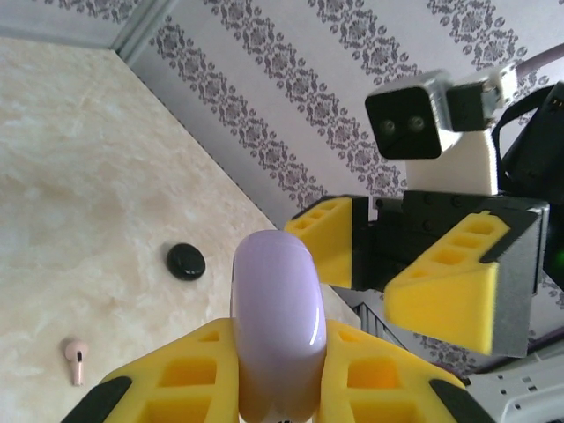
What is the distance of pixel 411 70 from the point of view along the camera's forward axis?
596mm

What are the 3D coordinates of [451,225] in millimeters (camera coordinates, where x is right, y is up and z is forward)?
(93, -6, 183)

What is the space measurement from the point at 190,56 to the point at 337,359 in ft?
2.352

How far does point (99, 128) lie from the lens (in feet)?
1.525

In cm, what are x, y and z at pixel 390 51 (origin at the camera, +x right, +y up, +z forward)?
(19.8, 28.1, 59.3)

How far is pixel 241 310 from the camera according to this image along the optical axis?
73 mm

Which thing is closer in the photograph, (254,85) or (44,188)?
(44,188)

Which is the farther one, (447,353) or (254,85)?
(447,353)

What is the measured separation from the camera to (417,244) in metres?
0.202

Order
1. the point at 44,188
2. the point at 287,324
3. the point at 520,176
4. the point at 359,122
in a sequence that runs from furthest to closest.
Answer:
the point at 359,122 → the point at 44,188 → the point at 520,176 → the point at 287,324

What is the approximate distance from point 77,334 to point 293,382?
10.89 inches

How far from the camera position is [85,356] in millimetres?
274

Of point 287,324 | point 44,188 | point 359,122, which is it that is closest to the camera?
point 287,324

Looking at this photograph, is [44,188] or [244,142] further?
[244,142]

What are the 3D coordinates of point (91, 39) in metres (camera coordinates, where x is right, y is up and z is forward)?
(-0.327, 0.310, 0.607)

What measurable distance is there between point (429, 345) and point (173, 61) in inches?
32.02

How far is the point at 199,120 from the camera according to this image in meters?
0.715

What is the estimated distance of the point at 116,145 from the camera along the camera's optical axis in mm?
469

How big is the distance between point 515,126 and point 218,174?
52.3cm

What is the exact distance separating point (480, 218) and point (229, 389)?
133 millimetres

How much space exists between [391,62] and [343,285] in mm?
517

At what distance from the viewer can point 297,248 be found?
0.083 meters

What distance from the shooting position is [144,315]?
0.339 meters
